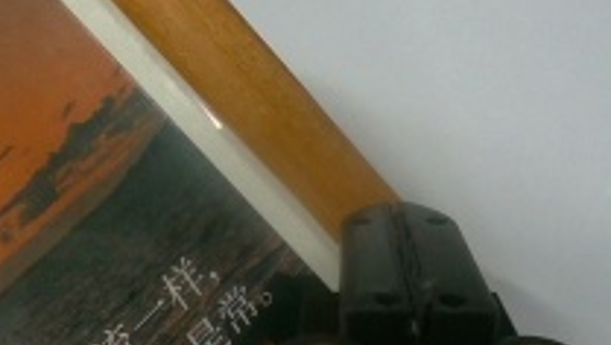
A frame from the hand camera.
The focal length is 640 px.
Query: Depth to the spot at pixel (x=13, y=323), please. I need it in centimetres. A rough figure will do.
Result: ~8cm
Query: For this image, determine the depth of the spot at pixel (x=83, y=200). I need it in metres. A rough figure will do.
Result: ~0.08m
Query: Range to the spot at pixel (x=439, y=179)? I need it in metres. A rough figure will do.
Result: ~0.15m
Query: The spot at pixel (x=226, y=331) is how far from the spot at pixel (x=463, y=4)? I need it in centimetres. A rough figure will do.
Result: ~14cm
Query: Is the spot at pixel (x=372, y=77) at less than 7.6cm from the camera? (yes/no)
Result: No
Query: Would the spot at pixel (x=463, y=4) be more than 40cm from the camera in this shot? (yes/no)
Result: No
